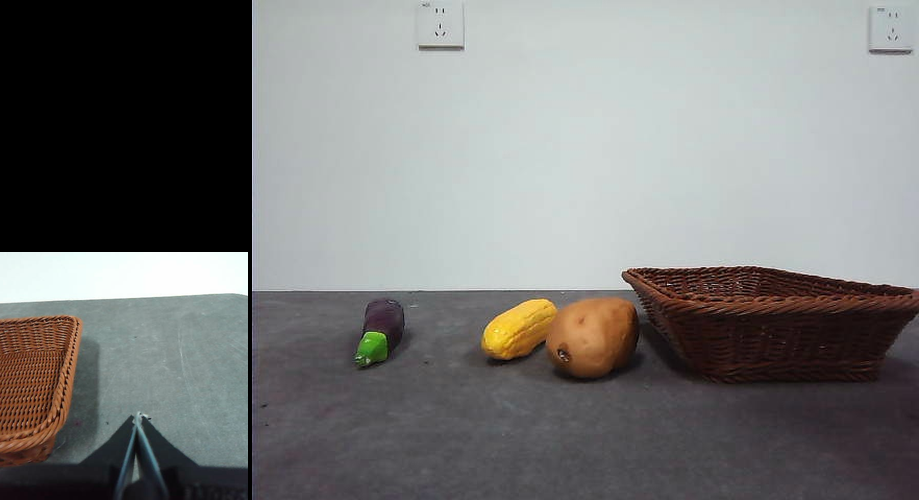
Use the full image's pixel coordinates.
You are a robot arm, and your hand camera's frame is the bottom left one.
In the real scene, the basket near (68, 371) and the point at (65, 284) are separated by 19.7 in, point to point.
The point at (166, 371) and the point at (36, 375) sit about 8.1 in from each other.
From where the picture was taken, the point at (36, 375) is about 14.5 in away.
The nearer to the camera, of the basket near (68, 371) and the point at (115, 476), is the point at (115, 476).
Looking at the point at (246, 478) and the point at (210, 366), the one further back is the point at (210, 366).
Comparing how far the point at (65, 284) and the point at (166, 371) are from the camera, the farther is the point at (65, 284).
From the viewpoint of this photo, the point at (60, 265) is 25.8 in away.
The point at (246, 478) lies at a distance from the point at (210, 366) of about 14.0 in.
